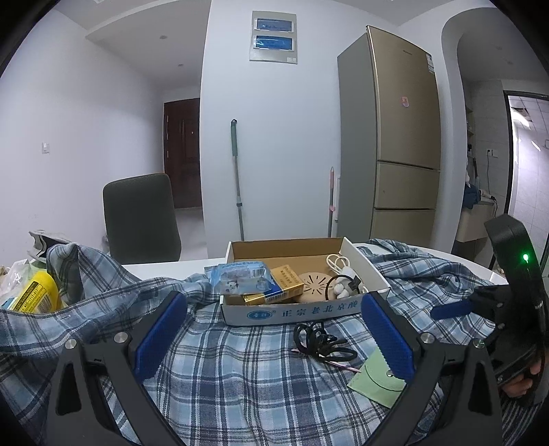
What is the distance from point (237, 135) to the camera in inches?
48.51

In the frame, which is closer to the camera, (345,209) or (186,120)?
(345,209)

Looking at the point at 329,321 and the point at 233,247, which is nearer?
the point at 329,321

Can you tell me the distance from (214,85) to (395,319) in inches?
58.31

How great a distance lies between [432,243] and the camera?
1.261 meters

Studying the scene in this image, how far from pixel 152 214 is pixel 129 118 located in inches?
90.39

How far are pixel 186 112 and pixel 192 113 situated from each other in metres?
0.127

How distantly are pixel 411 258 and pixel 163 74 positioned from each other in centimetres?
383.6

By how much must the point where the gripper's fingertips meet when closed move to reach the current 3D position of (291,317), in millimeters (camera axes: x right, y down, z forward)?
(23, 77, 128)

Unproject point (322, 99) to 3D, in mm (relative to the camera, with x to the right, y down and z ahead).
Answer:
(327, -905, 1216)

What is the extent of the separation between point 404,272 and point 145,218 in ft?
3.329

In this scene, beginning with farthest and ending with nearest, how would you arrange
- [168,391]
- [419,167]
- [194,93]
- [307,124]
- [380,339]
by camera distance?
[194,93], [307,124], [419,167], [168,391], [380,339]

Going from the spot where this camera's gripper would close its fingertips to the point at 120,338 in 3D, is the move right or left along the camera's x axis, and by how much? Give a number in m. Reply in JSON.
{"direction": "left", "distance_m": 0.060}

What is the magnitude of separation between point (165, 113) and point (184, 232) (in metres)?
2.454

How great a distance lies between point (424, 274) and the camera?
323 millimetres

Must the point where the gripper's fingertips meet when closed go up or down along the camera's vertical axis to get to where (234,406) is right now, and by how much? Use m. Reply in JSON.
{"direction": "down", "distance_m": 0.130}

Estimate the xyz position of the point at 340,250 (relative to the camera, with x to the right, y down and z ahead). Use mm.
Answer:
(143, 41, 438)

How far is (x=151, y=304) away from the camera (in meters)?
0.229

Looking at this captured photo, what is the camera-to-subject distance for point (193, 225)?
300.9cm

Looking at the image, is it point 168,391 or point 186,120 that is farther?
point 186,120

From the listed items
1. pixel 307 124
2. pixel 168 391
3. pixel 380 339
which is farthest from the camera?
pixel 307 124

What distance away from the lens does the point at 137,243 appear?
2.885 feet

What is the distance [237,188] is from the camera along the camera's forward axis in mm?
1333

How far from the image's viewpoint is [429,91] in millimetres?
781

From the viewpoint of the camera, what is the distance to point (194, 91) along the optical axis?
311.3 centimetres

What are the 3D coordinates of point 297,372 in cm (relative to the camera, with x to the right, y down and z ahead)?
(2.5, 15.2, 19.1)

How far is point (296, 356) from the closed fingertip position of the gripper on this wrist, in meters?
0.138
